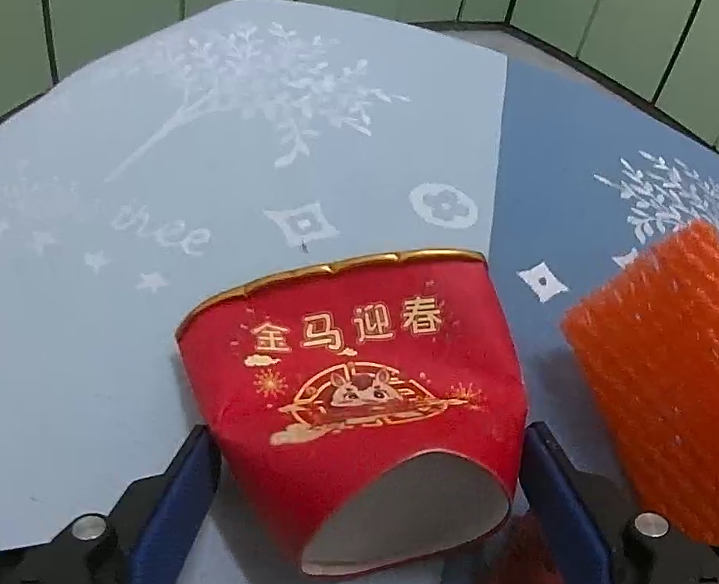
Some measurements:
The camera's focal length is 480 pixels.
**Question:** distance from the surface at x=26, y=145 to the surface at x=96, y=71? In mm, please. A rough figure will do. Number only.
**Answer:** 93

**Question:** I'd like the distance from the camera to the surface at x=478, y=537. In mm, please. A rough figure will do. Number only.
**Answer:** 107

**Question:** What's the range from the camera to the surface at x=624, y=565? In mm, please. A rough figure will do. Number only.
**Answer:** 63

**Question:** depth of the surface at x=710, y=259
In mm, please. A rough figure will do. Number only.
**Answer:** 113

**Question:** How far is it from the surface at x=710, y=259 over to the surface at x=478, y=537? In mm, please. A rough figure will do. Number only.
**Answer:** 103

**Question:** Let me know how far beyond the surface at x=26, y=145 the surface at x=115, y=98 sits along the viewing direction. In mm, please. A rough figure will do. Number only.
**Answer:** 38

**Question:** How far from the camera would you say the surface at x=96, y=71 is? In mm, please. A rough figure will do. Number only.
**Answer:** 268

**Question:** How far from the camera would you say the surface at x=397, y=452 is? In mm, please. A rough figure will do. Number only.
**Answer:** 95

